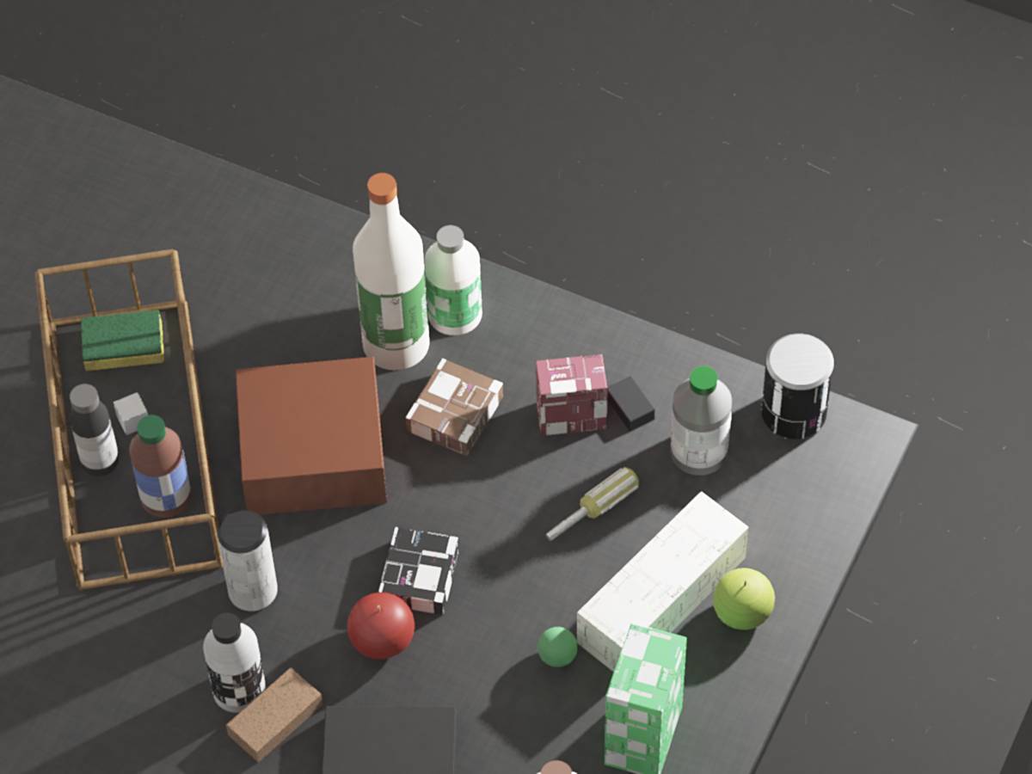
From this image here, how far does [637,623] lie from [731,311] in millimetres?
1220

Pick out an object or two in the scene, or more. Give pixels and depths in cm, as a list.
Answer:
- box (310, 436): 329.2 cm

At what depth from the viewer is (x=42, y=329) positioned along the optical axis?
3.334 meters

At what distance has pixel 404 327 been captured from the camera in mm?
3361

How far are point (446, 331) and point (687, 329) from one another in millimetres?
911

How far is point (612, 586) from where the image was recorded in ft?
10.464

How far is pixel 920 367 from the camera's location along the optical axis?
425.8cm

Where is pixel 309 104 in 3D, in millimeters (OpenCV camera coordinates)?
(-314, -428, 4538)

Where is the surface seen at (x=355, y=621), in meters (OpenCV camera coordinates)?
(-0.171, 0.249, 3.185)

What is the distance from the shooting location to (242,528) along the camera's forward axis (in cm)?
316.0

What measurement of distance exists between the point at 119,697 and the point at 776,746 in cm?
106.8

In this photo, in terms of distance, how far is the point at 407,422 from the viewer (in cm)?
336.6

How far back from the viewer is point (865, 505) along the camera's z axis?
331.9 cm

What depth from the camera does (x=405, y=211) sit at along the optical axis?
4.425m

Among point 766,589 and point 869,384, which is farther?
point 869,384

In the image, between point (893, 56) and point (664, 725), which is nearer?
point (664, 725)

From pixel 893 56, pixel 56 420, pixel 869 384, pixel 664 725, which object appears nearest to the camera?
pixel 664 725

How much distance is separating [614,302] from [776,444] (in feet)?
3.259
